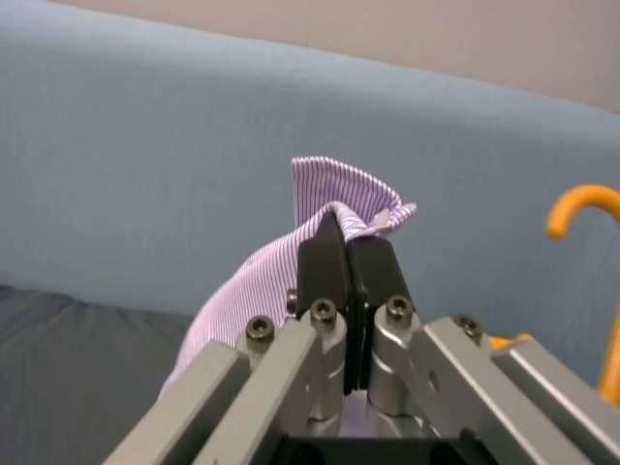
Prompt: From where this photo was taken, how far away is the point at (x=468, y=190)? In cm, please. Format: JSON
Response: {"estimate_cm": 52.9}

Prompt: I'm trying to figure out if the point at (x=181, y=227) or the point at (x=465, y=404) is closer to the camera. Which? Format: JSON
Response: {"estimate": "point at (x=465, y=404)"}

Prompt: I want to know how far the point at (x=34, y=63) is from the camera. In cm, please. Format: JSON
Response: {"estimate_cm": 48.3}

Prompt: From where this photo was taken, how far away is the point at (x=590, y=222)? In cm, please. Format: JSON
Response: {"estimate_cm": 54.5}

